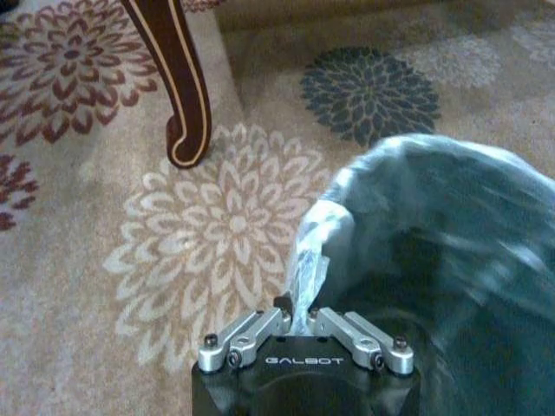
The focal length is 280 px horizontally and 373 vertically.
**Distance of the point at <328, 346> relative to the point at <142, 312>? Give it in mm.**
374 millimeters

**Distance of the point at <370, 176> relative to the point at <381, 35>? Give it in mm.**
795 millimeters

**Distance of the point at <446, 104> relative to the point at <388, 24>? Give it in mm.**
320 millimeters

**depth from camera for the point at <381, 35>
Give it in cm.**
86.5 centimeters

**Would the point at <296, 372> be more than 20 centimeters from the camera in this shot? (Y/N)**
N

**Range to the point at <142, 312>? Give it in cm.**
42.0 centimeters

